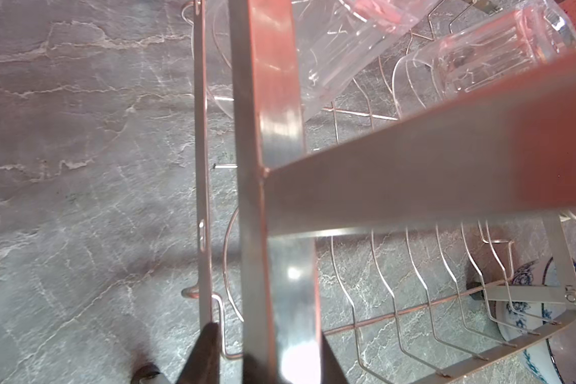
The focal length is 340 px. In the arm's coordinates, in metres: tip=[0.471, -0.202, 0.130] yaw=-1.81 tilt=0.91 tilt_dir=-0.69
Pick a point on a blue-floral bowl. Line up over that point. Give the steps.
Blue-floral bowl: pixel (560, 359)
Spot straight below the gripper: (153, 306)
Error right in the picture: about 0.347 m
Error up in the picture: about -0.054 m
Picture right, in the arm's axes = (cos(yaw), sin(yaw)) = (cos(-1.81), sin(-1.81)) = (-0.237, -0.972)
Picture up, in the arm's axes = (-sin(yaw), cos(yaw)) = (0.972, -0.237)
Move = error right * picture right + error up * picture up = 0.347 * (-0.237, -0.972) + (-0.054) * (0.972, -0.237) = (-0.135, -0.324) m
New position = tip + move = (0.471, -0.202) + (-0.135, -0.324) = (0.336, -0.526) m
Distance to move = sqrt((-0.135)^2 + (-0.324)^2) = 0.351 m
Lined up before moving (within 0.02 m)? 0.351 >= 0.02, so no
